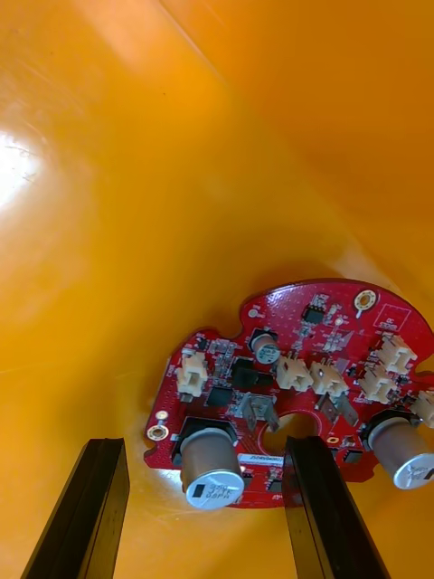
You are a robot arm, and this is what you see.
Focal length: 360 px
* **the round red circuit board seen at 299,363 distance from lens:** 9.7 centimeters.
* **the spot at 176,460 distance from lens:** 10.6 centimeters.
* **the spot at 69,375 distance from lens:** 10.0 centimeters.
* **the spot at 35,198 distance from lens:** 8.6 centimeters.
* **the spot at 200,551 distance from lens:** 13.0 centimeters.
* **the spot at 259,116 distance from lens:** 9.0 centimeters.
